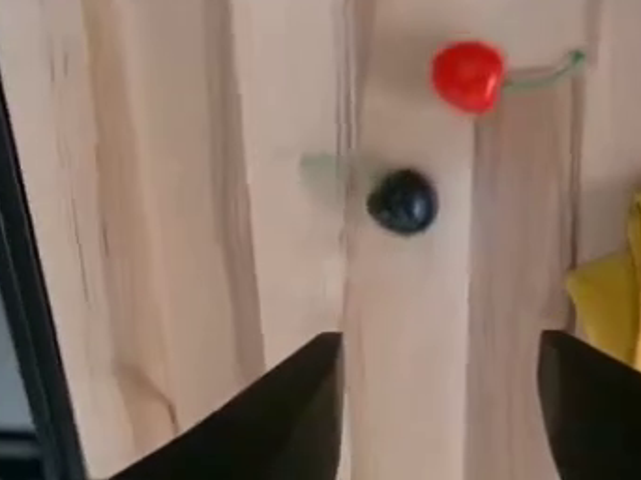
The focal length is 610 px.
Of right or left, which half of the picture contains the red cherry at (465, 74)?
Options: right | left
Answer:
right
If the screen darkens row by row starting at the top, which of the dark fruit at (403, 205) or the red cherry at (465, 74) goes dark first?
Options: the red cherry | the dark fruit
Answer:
the red cherry
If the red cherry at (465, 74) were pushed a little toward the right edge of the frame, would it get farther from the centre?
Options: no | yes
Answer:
yes
